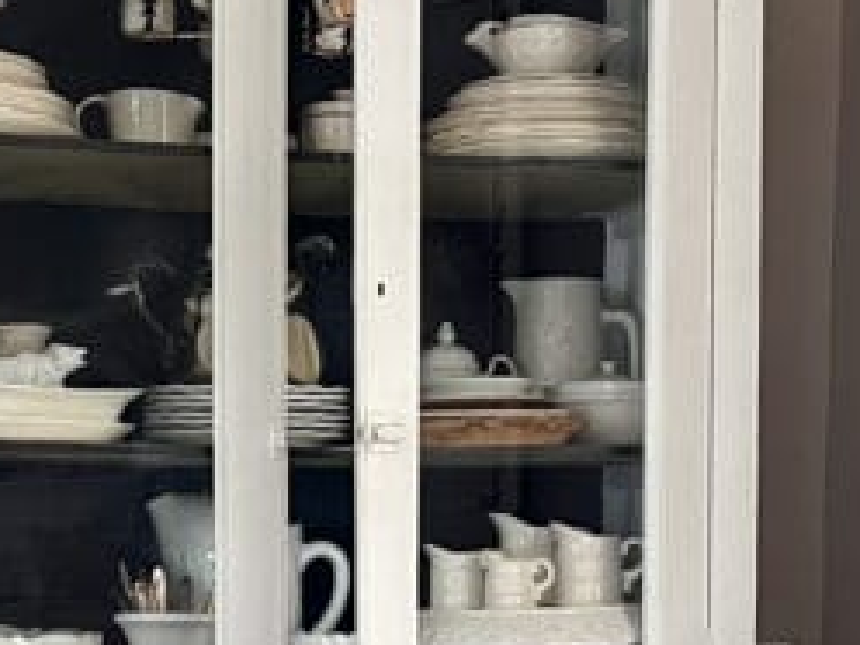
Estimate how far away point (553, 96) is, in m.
2.201
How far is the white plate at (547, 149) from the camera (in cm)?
221.3
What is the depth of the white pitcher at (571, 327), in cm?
223.2
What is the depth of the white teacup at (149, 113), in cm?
216.9
